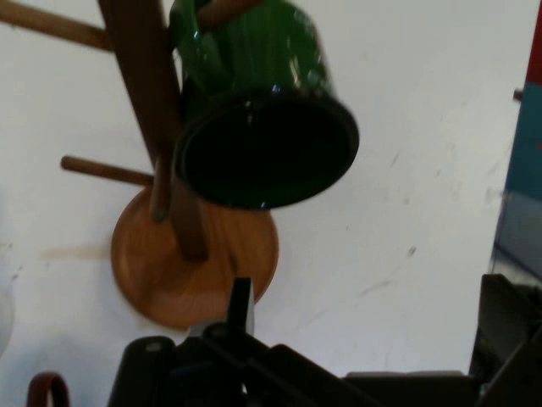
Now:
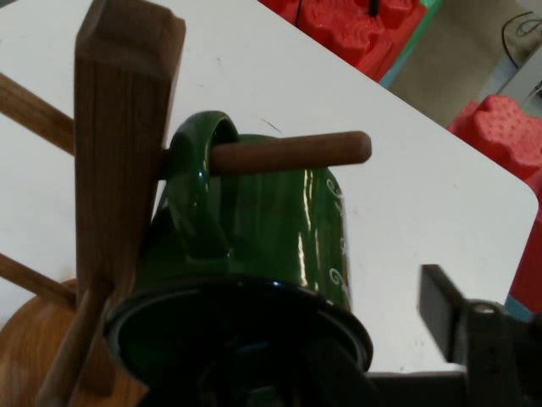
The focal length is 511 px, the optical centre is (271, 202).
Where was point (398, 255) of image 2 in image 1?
[413, 84]
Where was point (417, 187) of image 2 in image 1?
[417, 17]
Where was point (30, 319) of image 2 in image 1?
[130, 222]
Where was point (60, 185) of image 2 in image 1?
[110, 119]
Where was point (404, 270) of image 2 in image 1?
[422, 96]
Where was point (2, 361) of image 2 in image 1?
[122, 257]
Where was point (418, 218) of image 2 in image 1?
[425, 45]
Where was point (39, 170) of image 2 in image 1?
[89, 113]
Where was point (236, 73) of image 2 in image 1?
out of view
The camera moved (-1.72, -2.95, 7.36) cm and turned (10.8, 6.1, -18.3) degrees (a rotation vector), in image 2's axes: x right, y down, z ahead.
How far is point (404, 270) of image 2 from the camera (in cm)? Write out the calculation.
In image 1: (422, 96)
Lens distortion: small
With the camera's turn undone = (422, 96) rotated by (-10.8, -6.1, 18.3) degrees = (373, 236)
Shift in y = 236 - 270 = -34 px
Pixels from centre = 236 - 202 = 34 px
Depth = (focal length · move down - pixels from centre · move ahead) / shift = (511 · (-2.95) - 34 · 7.36) / (-34) = (-1507.45 - 250.24) / (-34) = -1757.69 / (-34) = 51.7 cm
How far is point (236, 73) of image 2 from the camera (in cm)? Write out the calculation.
In image 1: out of view, so can't triangulate
Estimated depth ≈ 61.0 cm
